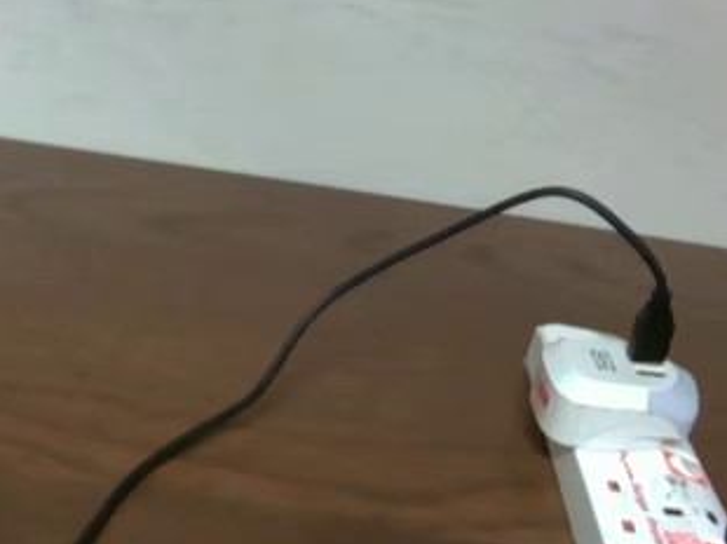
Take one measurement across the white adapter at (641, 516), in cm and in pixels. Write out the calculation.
Actual size: about 6.0 cm
Edge pixels: (573, 534), (717, 498)
Size in pixels = sqrt((717 - 573)^2 + (534 - 498)^2) = 148 px
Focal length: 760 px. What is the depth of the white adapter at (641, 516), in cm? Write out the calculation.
Distance from the camera = focal length * actual size / size in pixels = 760 * 6.0 / 148 = 30.8 cm
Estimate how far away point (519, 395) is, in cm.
40.7
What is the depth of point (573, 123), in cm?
58.4
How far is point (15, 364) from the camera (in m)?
0.381
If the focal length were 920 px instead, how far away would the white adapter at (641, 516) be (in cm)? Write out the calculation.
Distance from the camera = focal length * actual size / size in pixels = 920 * 6.0 / 148 = 37.3 cm
